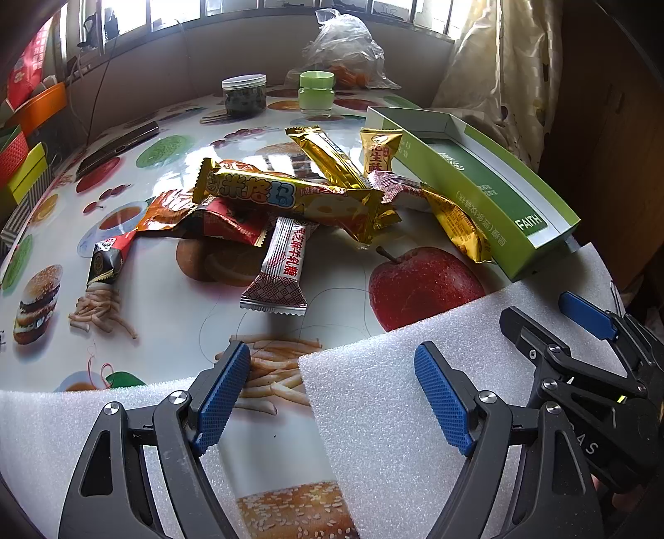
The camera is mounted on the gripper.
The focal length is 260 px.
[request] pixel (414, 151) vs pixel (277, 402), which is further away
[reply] pixel (414, 151)
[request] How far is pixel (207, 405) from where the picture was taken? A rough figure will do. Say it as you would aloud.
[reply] sixty-nine millimetres
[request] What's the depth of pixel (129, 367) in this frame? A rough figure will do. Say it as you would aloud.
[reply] one hundred five millimetres
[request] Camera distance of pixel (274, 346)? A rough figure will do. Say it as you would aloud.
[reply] one hundred twenty-three millimetres
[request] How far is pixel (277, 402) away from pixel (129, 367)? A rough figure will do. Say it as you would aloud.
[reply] eighty-nine millimetres
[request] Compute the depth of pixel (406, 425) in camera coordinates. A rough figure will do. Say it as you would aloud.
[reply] ninety-eight millimetres
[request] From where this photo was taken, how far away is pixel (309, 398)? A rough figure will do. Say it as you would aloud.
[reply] one hundred five millimetres
